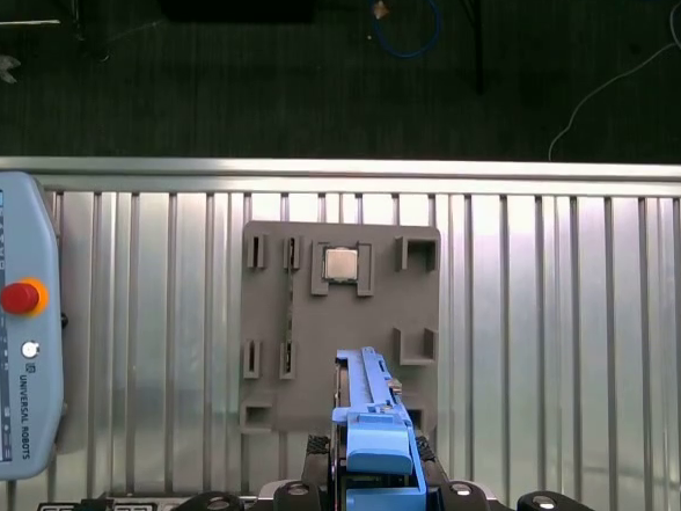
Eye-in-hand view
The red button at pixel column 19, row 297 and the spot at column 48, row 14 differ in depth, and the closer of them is the red button at pixel column 19, row 297.
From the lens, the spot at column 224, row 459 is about forty-eight centimetres away.
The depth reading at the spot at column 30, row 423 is forty-three centimetres.
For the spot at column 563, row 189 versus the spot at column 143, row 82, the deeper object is the spot at column 143, row 82.
